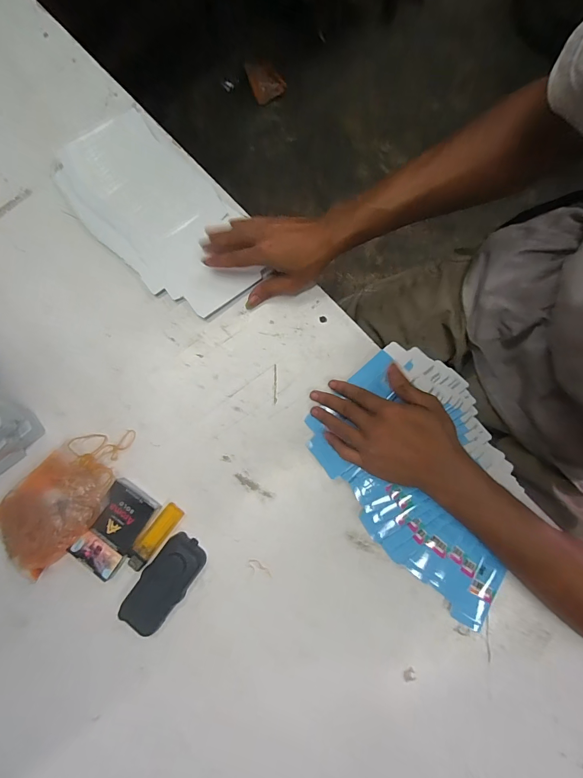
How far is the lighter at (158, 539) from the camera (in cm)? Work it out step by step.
Edges: (179, 507), (129, 566)
True span: about 9.2 cm
Span in the image = sqrt((179 - 129)^2 + (566 - 507)^2) = 77 px
Focal length: about 340 px
Distance = focal length * true span / span in the image = 340 * 9.2 / 77 = 40.6 cm
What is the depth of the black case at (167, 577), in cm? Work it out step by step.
Edges: (197, 540), (129, 626)
True span: about 12.4 cm
Span in the image = sqrt((197 - 129)^2 + (626 - 540)^2) = 110 px
Distance = focal length * true span / span in the image = 340 * 12.4 / 110 = 38.3 cm
